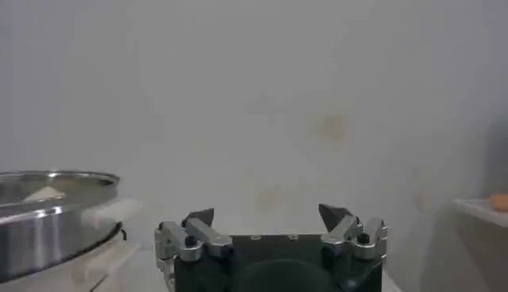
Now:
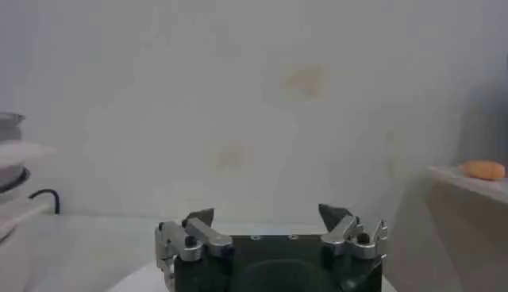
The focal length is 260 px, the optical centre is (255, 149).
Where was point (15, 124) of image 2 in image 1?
[115, 187]
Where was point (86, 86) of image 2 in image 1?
[146, 146]
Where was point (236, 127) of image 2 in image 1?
[271, 173]
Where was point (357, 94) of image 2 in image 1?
[378, 138]
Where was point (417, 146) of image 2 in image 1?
[441, 182]
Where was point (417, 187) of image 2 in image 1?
[446, 221]
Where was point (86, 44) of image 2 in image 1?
[147, 112]
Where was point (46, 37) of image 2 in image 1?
[117, 110]
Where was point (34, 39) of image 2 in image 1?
[109, 112]
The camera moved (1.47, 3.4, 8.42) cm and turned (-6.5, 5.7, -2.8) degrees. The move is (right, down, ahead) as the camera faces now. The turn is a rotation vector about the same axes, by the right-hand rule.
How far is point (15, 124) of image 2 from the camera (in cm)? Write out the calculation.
Same point in image 1: (115, 187)
Lens distortion: small
Without the rotation = (115, 187) rotated by (6.5, -5.7, 2.8) degrees = (80, 151)
Shift in x = 80 − 15 = 65 px
Pixels from centre = 80 − 255 = -175 px
Depth = (focal length × move right − pixels from centre × move ahead) / shift = (260 × 1.47 − (-175) × 8.42) / 65 = (382.2 − (-1473.5)) / 65 = 1855.7 / 65 = 28.5 cm
